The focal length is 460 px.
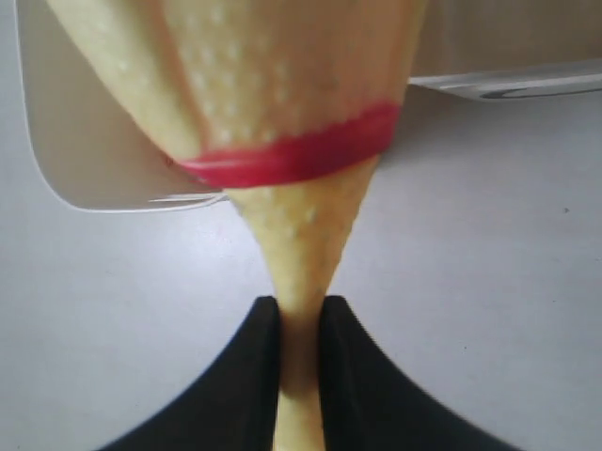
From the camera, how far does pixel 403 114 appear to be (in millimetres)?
300

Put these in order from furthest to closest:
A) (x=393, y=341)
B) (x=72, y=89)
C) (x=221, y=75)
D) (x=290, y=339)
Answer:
(x=393, y=341)
(x=72, y=89)
(x=290, y=339)
(x=221, y=75)

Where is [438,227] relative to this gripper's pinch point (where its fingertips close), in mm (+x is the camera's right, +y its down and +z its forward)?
(88, -18, 173)

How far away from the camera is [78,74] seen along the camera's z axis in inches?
11.15

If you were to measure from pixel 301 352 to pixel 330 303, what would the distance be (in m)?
0.013

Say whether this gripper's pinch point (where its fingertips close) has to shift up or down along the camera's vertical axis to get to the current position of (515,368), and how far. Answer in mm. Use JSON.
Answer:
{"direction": "down", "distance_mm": 64}

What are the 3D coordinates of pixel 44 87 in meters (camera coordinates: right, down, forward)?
(-0.146, -0.068, 0.268)

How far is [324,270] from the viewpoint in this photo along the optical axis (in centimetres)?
9.9

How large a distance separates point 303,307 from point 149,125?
50 mm

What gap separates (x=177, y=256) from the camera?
424mm

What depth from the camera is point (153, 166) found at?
0.311m

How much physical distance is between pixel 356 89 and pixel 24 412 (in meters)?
0.694

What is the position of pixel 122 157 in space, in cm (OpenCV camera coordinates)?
(-11.3, -3.1, 29.6)

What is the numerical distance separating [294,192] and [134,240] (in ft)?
1.333

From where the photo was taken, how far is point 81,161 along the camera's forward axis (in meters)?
0.275

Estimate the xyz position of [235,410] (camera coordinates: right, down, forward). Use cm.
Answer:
(-1.0, 3.0, 6.9)

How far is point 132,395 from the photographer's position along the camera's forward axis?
0.473m

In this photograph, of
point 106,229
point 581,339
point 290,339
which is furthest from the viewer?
point 106,229

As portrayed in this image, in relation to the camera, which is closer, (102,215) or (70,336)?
(102,215)

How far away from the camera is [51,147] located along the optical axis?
0.266 metres

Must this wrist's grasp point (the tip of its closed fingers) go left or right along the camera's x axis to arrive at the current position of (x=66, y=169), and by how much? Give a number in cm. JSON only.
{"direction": "left", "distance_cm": 13.3}

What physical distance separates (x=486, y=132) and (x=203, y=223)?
240 mm

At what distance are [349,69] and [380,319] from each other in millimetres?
269

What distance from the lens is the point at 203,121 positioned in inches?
2.95

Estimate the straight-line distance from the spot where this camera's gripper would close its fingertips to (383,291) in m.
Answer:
0.206

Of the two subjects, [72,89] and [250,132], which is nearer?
[250,132]

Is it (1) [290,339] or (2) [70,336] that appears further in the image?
(2) [70,336]
